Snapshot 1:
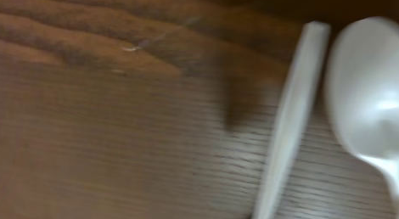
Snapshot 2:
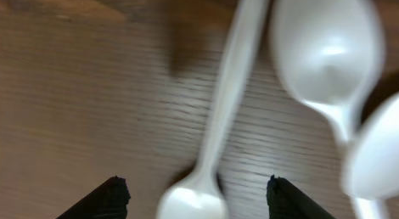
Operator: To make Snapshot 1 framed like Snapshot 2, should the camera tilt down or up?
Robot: down
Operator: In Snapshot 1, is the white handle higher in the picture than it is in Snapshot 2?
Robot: no
